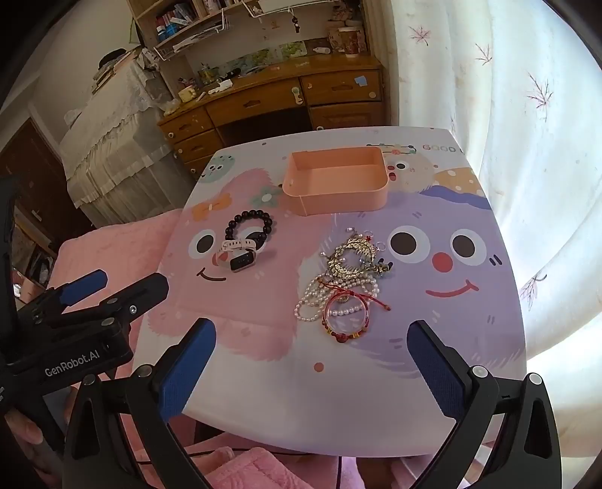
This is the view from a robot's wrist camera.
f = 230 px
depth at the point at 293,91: 0.82 meters
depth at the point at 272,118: 0.99 meters
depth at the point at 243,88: 0.81 meters
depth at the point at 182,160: 1.19 meters
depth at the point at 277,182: 0.47 meters
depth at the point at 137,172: 1.12 meters
